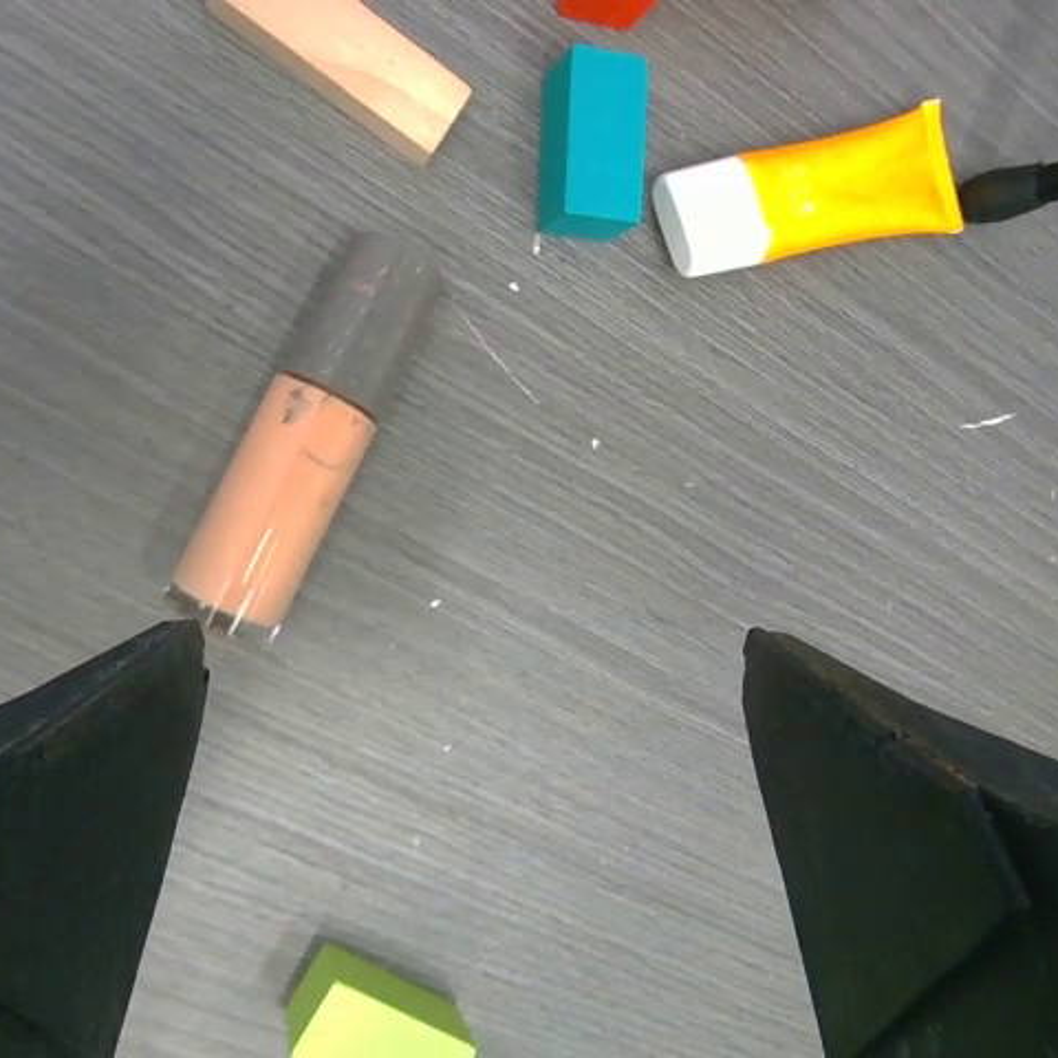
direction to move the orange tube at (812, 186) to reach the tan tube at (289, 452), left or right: left
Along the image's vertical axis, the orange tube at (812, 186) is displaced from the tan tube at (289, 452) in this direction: up.
